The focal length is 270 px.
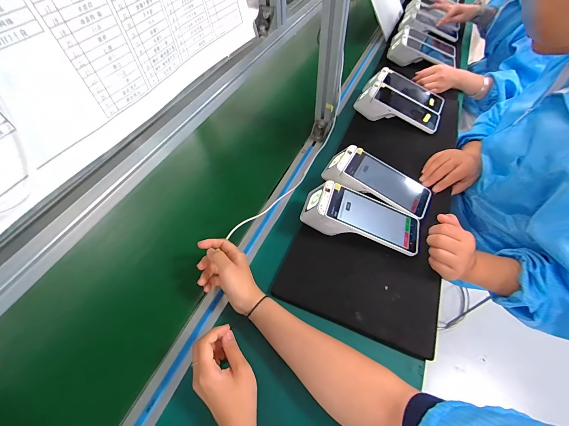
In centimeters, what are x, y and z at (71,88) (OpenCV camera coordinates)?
(-13.2, -7.7, 16.8)

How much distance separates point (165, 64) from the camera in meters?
0.22

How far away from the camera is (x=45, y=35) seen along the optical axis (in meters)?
0.15

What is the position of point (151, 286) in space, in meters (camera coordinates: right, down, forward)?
(-0.322, 0.177, 0.658)

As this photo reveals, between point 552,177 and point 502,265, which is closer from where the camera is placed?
point 552,177

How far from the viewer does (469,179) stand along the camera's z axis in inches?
21.47

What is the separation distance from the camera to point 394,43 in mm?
871

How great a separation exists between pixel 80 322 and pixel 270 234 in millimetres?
429

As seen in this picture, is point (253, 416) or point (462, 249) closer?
point (253, 416)

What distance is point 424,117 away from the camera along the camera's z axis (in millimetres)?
659

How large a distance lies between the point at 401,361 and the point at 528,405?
0.97 m

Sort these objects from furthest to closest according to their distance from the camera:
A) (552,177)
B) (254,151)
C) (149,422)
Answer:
(254,151)
(552,177)
(149,422)

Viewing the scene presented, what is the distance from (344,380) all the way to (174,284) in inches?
20.31

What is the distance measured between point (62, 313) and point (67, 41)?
1.837 ft

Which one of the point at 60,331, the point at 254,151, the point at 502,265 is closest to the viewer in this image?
the point at 502,265

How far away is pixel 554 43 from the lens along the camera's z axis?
424mm

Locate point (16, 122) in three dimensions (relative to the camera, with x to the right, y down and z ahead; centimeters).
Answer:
(-14.9, -5.0, 15.1)

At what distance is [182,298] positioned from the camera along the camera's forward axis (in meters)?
0.70

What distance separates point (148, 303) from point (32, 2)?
0.64 meters

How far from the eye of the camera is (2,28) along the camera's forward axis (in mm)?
133

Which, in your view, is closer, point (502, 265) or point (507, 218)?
point (502, 265)

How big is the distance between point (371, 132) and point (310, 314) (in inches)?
17.86

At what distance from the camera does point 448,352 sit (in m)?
1.02
